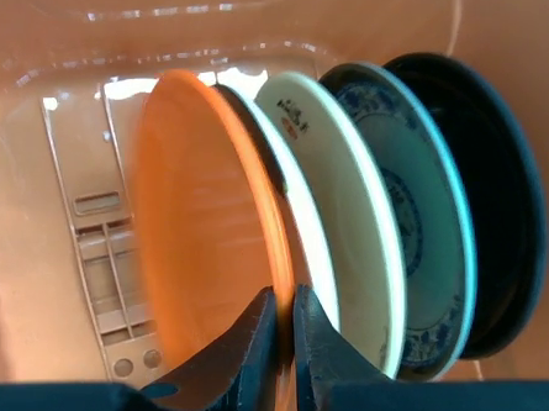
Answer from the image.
In this picture, how far from the camera is the spot at pixel (123, 119)? (Unit: centimetres) Round it. Return JSON. -> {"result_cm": 28}
Is an orange plate in the frame? Return JSON. -> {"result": true}
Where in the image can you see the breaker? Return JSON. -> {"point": null}
